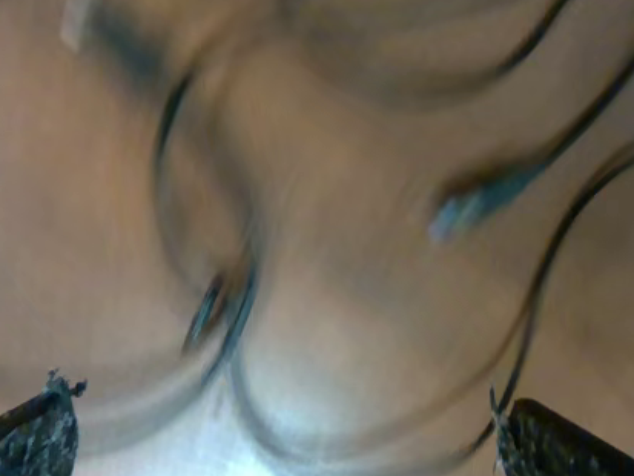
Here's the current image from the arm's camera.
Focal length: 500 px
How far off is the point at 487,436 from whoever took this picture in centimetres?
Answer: 24.6 cm
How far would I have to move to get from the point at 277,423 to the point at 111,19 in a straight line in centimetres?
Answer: 15.9 cm
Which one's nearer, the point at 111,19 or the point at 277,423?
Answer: the point at 111,19
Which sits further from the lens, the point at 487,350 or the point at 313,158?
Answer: the point at 487,350
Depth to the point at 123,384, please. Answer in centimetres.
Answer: 17.8 cm
